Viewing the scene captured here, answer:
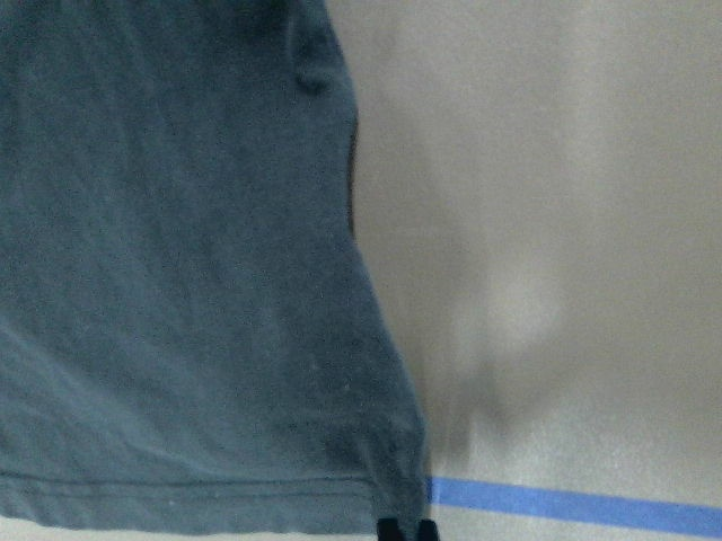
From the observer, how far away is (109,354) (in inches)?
6.41

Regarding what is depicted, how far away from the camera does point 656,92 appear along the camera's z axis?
0.352ft

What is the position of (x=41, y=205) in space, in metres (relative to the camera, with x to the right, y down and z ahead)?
(-0.094, -0.019, 0.153)

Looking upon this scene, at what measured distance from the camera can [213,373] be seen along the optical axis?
15.3 cm

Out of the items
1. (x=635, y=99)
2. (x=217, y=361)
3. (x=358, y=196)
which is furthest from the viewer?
(x=217, y=361)

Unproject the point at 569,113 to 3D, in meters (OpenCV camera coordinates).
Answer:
(0.045, -0.034, 0.113)

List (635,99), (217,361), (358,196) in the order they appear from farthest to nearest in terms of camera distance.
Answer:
(217,361) → (358,196) → (635,99)

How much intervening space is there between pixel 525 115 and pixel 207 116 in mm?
76

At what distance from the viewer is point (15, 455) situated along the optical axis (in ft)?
0.65

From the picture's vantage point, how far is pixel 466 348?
0.14m

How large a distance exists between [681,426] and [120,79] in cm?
16.7

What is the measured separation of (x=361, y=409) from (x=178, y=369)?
5.6 cm

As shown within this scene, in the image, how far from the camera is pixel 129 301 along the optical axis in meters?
0.15

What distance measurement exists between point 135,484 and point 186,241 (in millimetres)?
102

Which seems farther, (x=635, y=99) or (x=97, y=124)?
(x=97, y=124)

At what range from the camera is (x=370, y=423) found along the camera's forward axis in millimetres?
148

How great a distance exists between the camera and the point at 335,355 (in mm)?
144

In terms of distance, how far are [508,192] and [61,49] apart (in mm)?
120

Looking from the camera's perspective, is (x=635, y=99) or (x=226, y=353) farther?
(x=226, y=353)

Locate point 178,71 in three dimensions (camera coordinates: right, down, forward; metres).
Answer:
(-0.045, -0.048, 0.128)

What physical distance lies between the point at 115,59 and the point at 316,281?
76 millimetres

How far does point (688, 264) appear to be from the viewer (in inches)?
4.61
